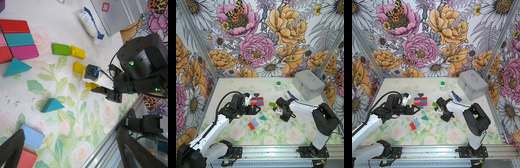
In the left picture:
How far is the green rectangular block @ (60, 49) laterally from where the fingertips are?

Left by 3.4 centimeters

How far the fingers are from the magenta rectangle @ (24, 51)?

Roughly 21.3 centimeters

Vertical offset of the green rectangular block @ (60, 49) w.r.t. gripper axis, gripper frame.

Up by 3.8 centimeters

